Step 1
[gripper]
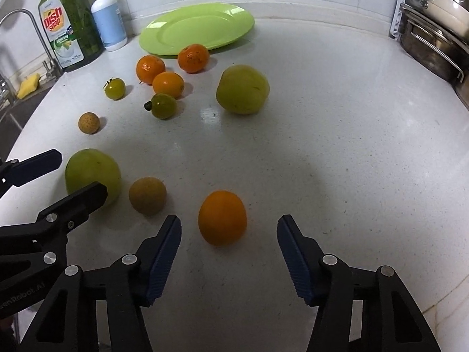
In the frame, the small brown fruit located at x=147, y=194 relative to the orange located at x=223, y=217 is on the left.
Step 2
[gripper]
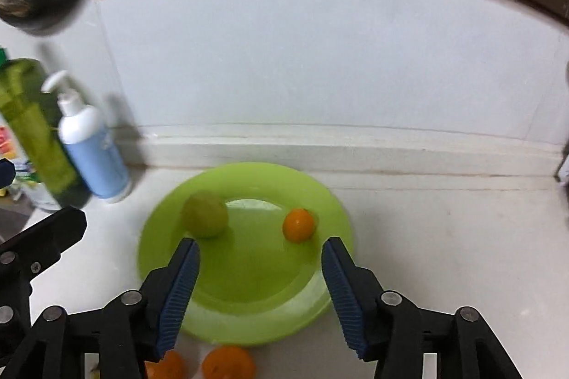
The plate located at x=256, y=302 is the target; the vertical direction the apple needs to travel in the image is down.
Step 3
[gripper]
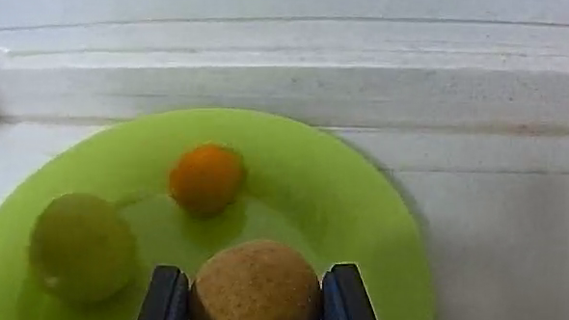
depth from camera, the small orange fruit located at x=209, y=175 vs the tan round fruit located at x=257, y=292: farther
